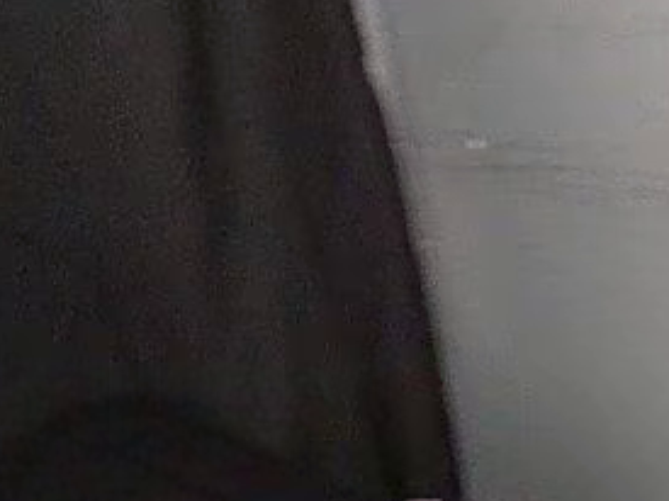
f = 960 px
- the point at [497, 40] observed depth: 84 centimetres
- d(the point at [497, 40], the point at [414, 341]): 33 centimetres
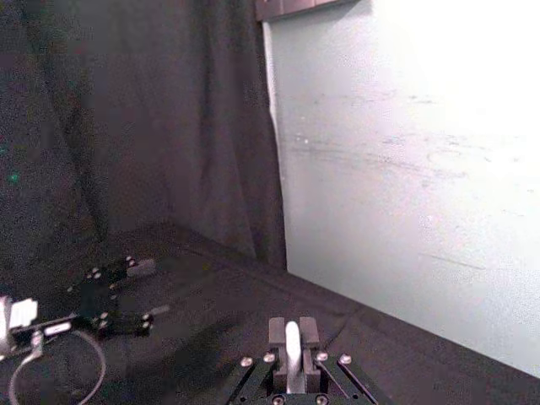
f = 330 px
- the point at [442, 294] observed depth: 73 centimetres
- d(the point at [442, 294], the point at [521, 348]): 16 centimetres
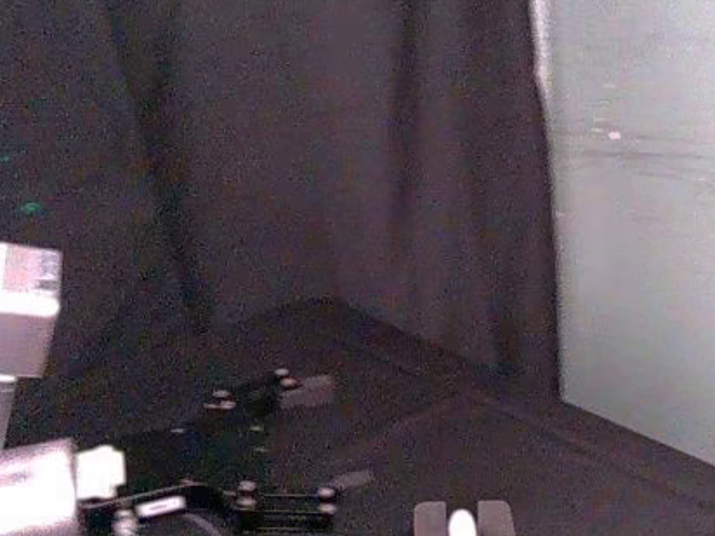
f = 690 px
- the point at [519, 365] observed depth: 97 centimetres
- d(the point at [21, 91], the point at [519, 365]): 70 centimetres
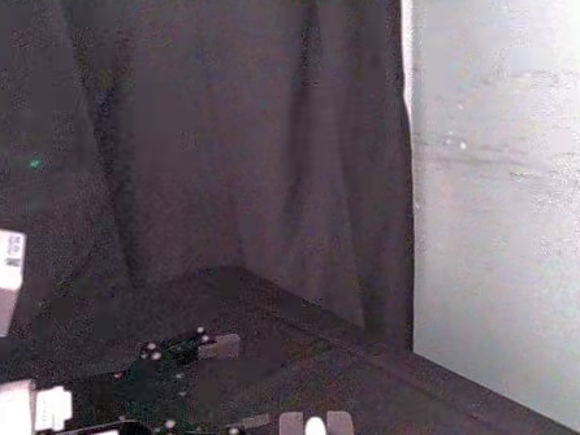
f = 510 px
- the point at [340, 287] observed depth: 93 centimetres
- d(the point at [69, 24], the point at [340, 287]): 60 centimetres
